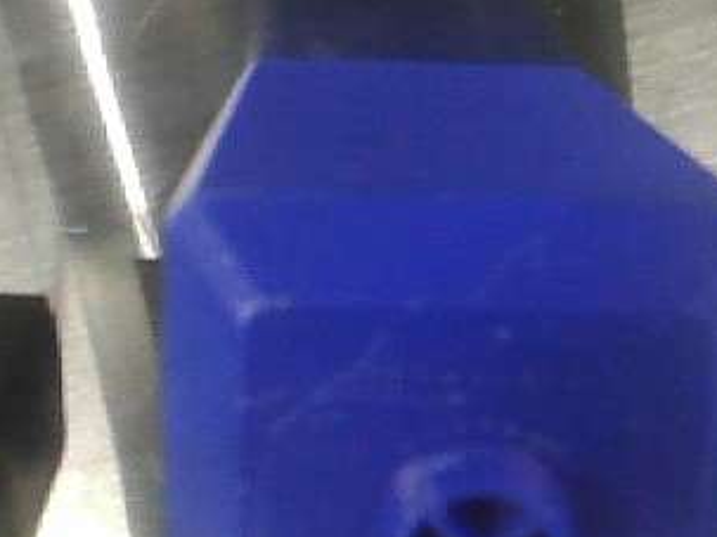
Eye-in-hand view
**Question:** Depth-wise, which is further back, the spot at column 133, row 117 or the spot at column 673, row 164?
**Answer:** the spot at column 133, row 117

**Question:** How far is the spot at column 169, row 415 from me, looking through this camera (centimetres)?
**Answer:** 8.4 cm

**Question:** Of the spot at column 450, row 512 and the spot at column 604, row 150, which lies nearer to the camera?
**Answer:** the spot at column 450, row 512

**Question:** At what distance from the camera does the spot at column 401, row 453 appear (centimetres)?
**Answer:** 7.6 cm

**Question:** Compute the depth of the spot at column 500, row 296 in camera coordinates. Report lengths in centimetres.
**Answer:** 7.5 cm

